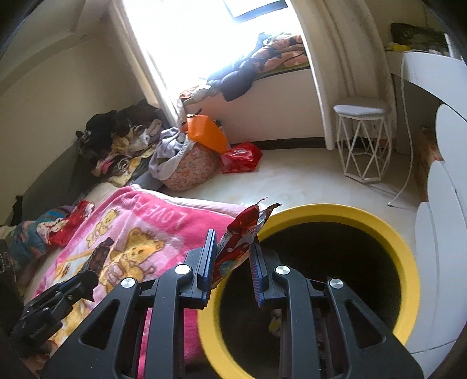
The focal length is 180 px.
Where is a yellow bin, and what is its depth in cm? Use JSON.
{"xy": [360, 231], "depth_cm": 20.0}
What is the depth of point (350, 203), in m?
0.81
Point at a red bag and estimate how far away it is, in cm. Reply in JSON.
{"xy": [242, 158], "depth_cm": 146.0}
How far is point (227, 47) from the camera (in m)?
1.40
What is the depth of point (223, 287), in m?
0.21
